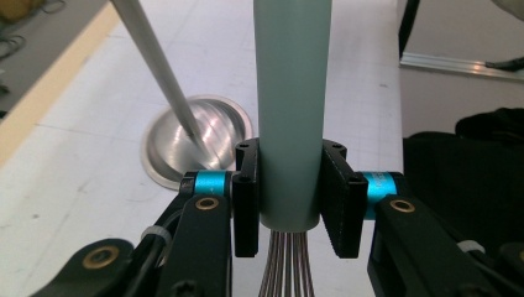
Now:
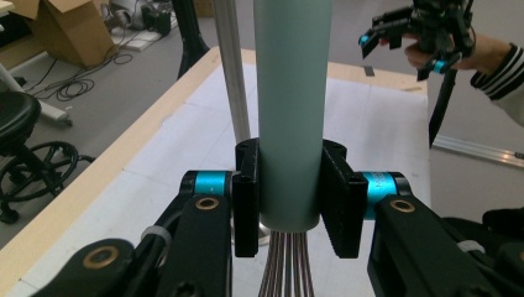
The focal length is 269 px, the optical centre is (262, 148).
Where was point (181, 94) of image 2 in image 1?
[103, 27]
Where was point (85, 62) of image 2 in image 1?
[7, 15]
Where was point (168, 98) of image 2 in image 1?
[88, 33]
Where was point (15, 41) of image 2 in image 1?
out of view
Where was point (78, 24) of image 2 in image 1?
out of view
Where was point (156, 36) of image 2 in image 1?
out of view
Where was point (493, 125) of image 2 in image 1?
[466, 36]
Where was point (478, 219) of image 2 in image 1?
[451, 130]
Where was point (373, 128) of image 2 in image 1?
[335, 37]
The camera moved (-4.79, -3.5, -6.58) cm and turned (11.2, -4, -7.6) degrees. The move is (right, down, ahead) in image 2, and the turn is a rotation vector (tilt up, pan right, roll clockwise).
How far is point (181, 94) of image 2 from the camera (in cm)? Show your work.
Match in image 1: (103, 27)
Lens distortion: small
With the camera's turn undone = (103, 27) rotated by (-11.2, 4, 7.6) degrees = (149, 72)
Disparity in x = 149 - 181 = -32 px
Pixels from centre = 149 - 262 = -113 px
Depth = (focal length * move right - pixels from centre * move ahead) / disparity = (269 * (-4.79) - (-113) * (-6.58)) / (-32) = (-1288.51 - 743.54) / (-32) = -2032.05 / (-32) = 63.5 cm
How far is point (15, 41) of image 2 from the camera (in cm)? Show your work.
Match in image 1: out of view, so can't triangulate
Estimated depth ~ 194.7 cm
